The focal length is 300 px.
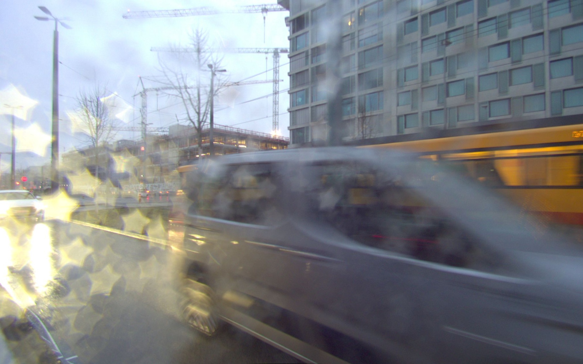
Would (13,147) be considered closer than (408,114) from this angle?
No

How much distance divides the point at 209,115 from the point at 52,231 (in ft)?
23.6

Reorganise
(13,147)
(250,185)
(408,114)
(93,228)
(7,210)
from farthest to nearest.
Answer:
(13,147) → (408,114) → (7,210) → (93,228) → (250,185)

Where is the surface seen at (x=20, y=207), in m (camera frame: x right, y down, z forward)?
(-12.66, 1.25, 14.38)

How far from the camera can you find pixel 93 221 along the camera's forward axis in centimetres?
1257

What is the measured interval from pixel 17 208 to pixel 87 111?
5663 millimetres

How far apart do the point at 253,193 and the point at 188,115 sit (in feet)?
25.4

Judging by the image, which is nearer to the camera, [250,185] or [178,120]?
[250,185]

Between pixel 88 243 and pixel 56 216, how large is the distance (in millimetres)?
10374

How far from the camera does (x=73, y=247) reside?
7.59m

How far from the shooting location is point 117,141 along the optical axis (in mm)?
16815

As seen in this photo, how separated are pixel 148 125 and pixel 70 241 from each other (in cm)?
4800

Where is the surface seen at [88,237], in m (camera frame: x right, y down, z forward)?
(-6.06, 1.68, 9.26)

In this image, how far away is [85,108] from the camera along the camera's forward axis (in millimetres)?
16177

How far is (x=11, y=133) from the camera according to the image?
4071 centimetres

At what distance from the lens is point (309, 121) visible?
161 ft

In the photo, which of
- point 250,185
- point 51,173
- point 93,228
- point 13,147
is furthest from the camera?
point 13,147

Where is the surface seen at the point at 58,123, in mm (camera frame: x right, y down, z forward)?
(-14957, -3679, 19823)

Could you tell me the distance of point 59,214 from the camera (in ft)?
56.2

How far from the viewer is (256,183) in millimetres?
2660

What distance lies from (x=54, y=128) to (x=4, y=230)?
326 inches

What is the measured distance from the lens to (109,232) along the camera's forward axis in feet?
33.9
